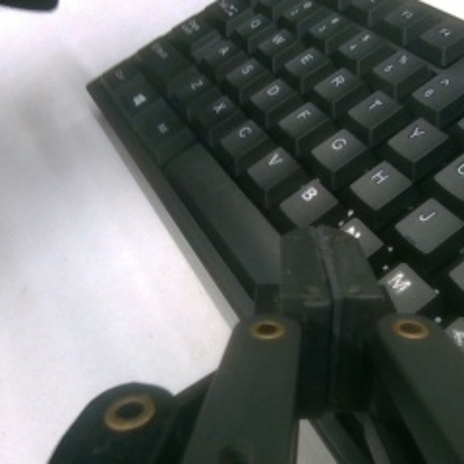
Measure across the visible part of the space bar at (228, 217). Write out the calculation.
True size: about 1.7 cm
Edges: (207, 233), (251, 201)
Size in the image = sqrt((251 - 207)^2 + (233 - 201)^2) = 54 px
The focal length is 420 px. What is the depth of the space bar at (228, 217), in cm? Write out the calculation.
Depth = focal length * true size / size in the image = 420 * 1.7 / 54 = 13.2 cm
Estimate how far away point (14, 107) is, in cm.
22.2
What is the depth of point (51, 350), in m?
0.14
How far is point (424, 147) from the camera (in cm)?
12.4
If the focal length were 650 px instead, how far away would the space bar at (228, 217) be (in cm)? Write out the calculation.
Depth = focal length * true size / size in the image = 650 * 1.7 / 54 = 20.5 cm
